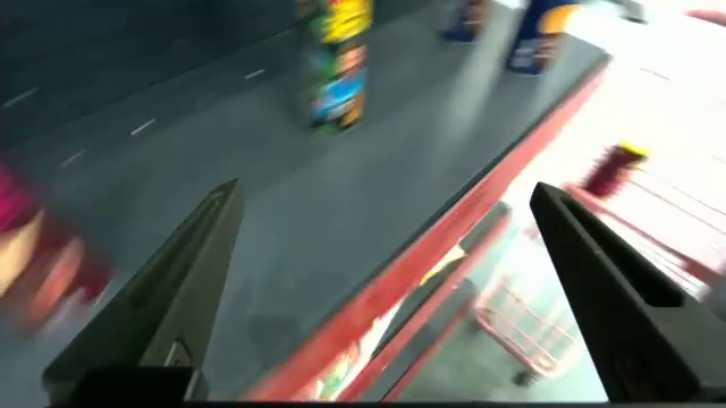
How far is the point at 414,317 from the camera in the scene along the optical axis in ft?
2.439

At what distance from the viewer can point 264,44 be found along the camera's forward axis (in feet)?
1.513

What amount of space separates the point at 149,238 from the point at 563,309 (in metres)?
1.364

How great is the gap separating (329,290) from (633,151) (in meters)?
0.610

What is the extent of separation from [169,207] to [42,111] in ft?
0.458

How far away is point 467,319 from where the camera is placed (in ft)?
4.107

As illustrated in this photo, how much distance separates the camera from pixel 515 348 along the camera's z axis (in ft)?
3.940

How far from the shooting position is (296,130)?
1.387ft

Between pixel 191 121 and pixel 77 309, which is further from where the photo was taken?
pixel 191 121

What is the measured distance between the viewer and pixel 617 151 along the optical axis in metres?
0.641

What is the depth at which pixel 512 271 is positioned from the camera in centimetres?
132.9

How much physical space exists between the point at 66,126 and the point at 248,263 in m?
0.228

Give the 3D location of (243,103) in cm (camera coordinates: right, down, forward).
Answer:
(-14.5, -13.5, 45.0)

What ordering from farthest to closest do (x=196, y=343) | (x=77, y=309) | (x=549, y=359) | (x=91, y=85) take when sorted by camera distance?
(x=549, y=359) → (x=91, y=85) → (x=77, y=309) → (x=196, y=343)

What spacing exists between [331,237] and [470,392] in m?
1.033

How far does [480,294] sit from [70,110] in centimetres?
117.6

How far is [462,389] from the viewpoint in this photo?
1.145 metres

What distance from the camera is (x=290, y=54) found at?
49.1 cm

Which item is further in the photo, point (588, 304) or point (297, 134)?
point (297, 134)

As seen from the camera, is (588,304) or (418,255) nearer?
(588,304)

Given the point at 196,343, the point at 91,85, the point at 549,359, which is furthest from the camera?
the point at 549,359

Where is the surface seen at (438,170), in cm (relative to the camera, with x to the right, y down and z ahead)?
(8.2, -4.6, 39.4)

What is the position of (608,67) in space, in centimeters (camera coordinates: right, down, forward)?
(38.5, -23.0, 57.0)
